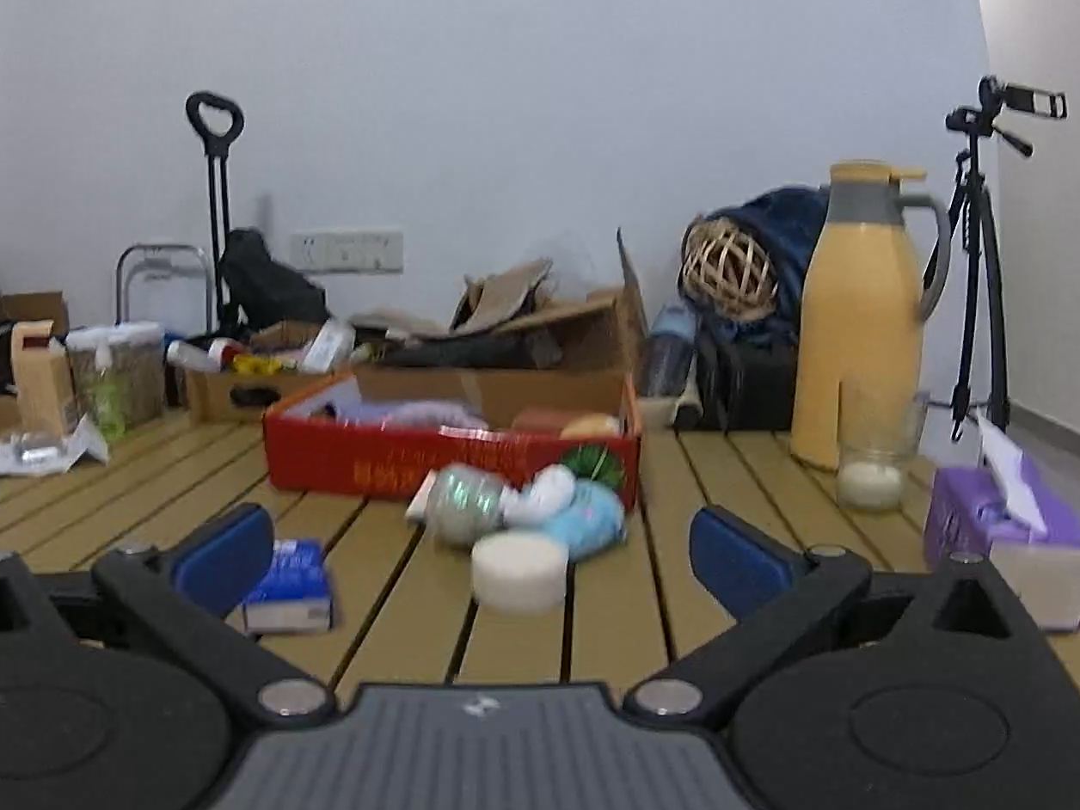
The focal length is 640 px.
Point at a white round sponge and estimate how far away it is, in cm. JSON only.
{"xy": [517, 567], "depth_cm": 36.9}
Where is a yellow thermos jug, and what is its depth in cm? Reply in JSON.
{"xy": [866, 307], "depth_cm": 53.2}
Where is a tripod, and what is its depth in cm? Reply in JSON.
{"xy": [971, 205], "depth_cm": 86.6}
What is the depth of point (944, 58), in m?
1.06
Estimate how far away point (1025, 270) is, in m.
1.20
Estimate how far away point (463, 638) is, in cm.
34.9
